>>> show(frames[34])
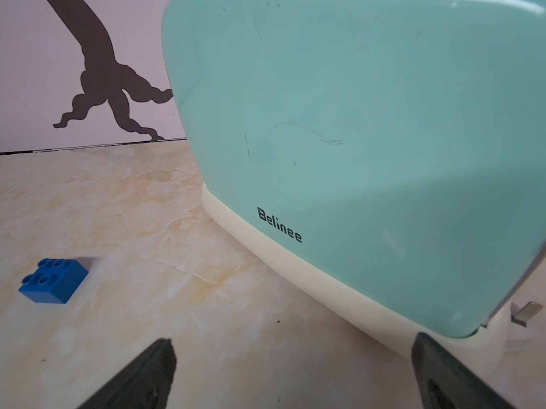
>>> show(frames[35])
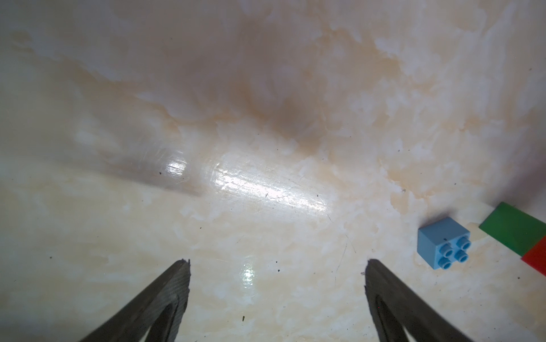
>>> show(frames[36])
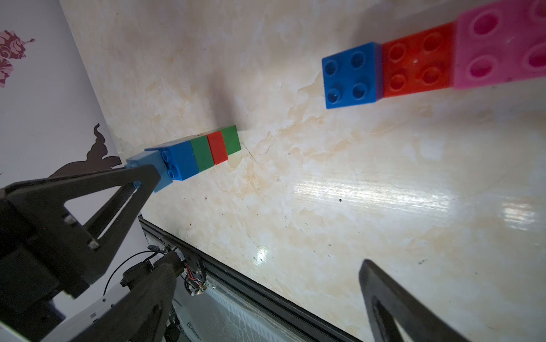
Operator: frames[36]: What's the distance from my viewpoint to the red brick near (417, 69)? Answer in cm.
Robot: Roughly 11.4 centimeters.
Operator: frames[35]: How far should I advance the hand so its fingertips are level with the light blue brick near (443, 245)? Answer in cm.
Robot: Roughly 5.3 centimeters.
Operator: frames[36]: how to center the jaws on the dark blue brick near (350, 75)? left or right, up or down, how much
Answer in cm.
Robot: 5.1 centimeters right, 8.1 centimeters up.
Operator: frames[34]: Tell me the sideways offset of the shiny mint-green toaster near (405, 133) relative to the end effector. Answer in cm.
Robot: 3.8 centimeters right.
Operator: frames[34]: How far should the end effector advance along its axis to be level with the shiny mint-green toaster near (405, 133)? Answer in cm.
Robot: Roughly 2.6 centimeters.
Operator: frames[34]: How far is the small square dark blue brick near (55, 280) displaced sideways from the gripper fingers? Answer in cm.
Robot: 21.0 centimeters left.
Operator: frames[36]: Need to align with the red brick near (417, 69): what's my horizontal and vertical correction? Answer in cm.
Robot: 8.9 centimeters right, 8.5 centimeters up.
